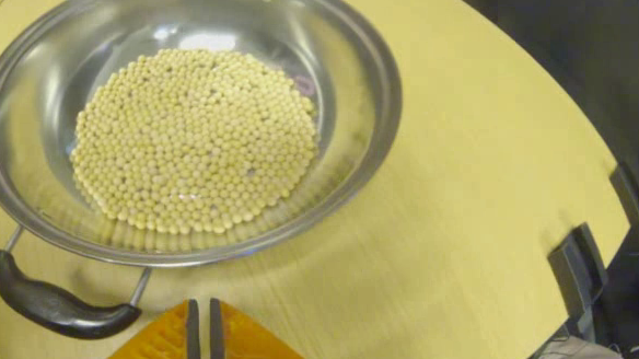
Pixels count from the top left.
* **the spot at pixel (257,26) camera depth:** 0.265 m.
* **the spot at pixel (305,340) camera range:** 0.187 m.
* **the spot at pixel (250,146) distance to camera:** 0.237 m.
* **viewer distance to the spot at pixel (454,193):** 0.260 m.
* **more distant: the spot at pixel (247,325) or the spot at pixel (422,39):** The spot at pixel (422,39).
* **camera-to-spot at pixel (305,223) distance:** 0.145 m.
